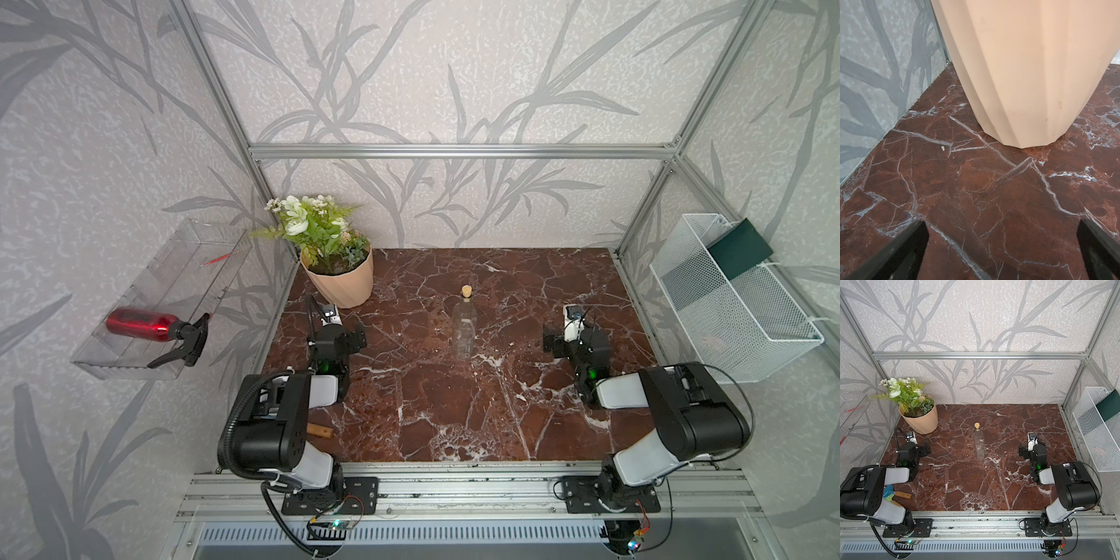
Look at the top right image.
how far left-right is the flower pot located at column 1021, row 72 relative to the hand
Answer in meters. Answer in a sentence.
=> The side offset from the fingertips to the flower pot located at column 1021, row 72 works out to 0.015 meters to the right.
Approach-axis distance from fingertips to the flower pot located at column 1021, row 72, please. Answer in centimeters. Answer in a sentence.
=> The approach depth from the fingertips to the flower pot located at column 1021, row 72 is about 6.4 centimeters.
